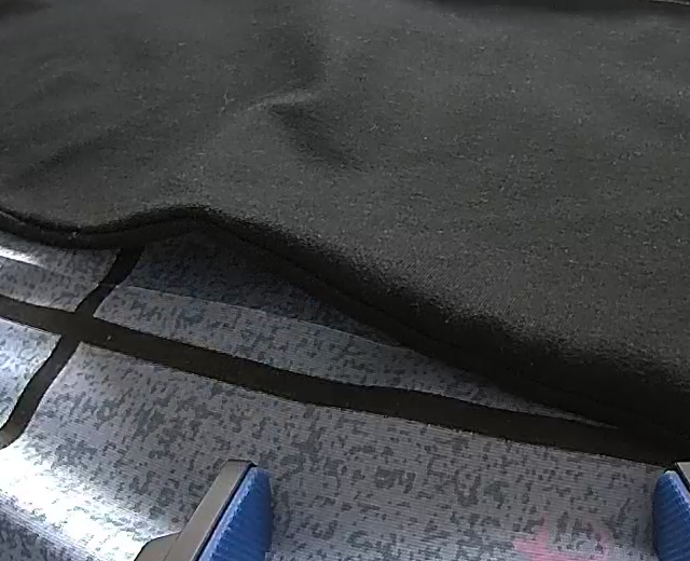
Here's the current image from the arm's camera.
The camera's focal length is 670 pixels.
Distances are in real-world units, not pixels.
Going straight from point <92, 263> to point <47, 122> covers 79 mm.
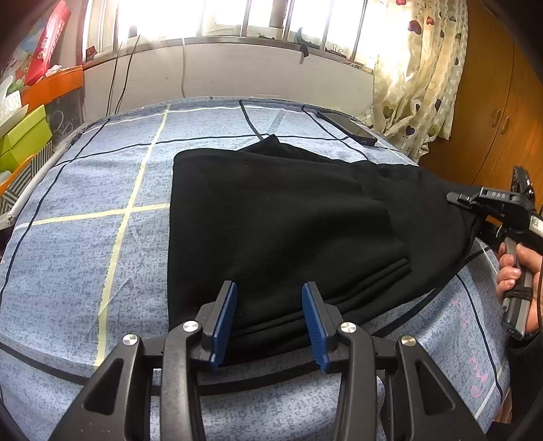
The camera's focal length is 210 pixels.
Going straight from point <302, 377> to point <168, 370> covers 80 mm.
